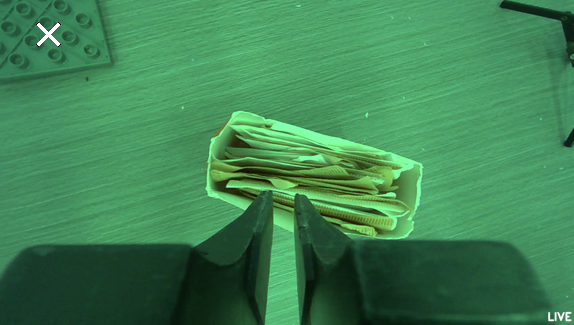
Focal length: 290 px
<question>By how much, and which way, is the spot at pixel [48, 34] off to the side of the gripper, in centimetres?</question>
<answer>left 23.8</answer>
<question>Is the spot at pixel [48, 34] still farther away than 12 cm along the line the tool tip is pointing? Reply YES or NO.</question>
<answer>YES</answer>
